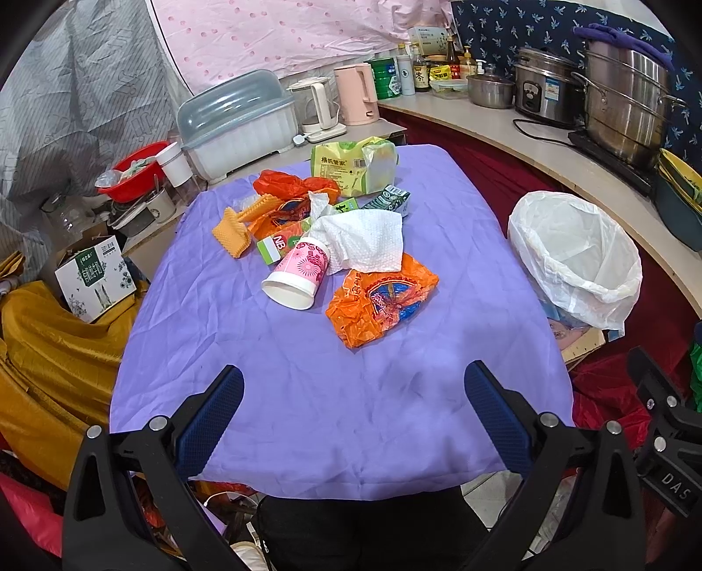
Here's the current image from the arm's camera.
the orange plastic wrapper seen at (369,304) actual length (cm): 13.3
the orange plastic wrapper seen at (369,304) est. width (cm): 7.2
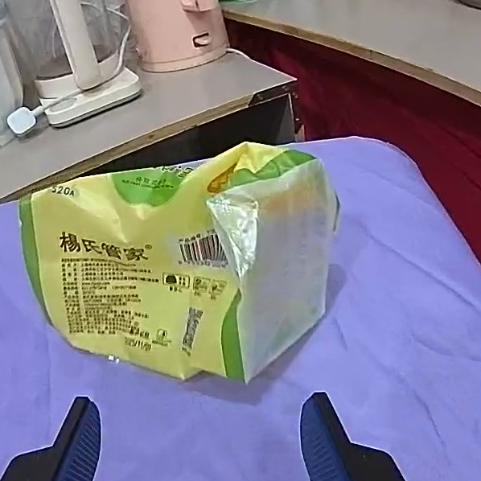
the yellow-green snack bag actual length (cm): 16.4
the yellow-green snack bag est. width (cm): 10.0
